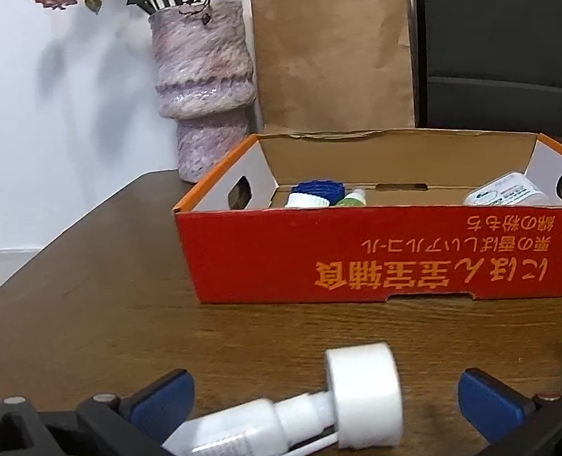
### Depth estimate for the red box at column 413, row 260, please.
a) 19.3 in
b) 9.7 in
b)

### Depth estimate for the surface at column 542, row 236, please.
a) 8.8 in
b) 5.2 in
a)

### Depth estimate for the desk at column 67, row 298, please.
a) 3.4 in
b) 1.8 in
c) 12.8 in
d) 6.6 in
c)

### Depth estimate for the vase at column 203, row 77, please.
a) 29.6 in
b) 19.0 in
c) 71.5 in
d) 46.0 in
b)

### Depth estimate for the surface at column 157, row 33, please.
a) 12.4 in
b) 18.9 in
b)

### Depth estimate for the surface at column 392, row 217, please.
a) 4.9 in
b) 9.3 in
b)

